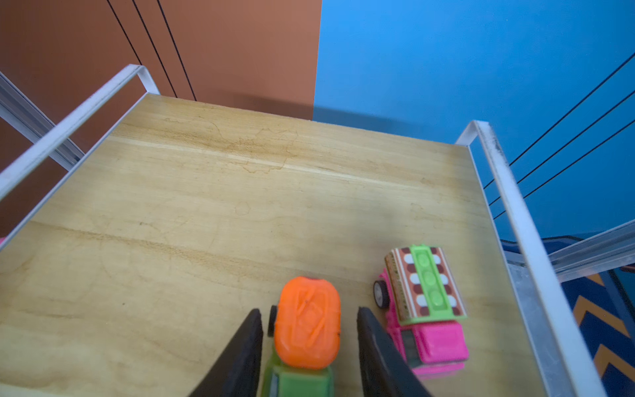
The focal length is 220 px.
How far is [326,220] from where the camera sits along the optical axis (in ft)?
0.48

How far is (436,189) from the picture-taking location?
165mm

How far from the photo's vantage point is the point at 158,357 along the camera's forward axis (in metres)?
0.10

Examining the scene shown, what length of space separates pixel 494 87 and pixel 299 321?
34.3 centimetres

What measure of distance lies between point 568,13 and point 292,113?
31.7cm

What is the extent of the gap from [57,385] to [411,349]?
152 millimetres

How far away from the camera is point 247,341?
7.5 centimetres

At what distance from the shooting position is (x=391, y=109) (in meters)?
0.32

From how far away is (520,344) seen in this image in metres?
0.12

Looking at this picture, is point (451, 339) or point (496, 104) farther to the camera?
point (496, 104)

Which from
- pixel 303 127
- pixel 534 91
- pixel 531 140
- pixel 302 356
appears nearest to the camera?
pixel 302 356

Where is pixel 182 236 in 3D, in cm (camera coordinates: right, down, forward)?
(-7.7, 2.4, 13.4)

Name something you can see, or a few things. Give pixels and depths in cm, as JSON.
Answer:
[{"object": "pink truck", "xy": [425, 308], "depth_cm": 9.1}, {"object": "orange-and-green truck", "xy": [307, 322], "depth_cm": 8.2}]

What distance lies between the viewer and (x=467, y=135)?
0.609 feet

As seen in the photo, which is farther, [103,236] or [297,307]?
[103,236]

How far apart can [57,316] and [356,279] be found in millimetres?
152

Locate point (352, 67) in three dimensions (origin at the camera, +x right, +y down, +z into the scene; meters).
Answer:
(0.055, -0.153, 0.288)

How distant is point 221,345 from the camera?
0.11m
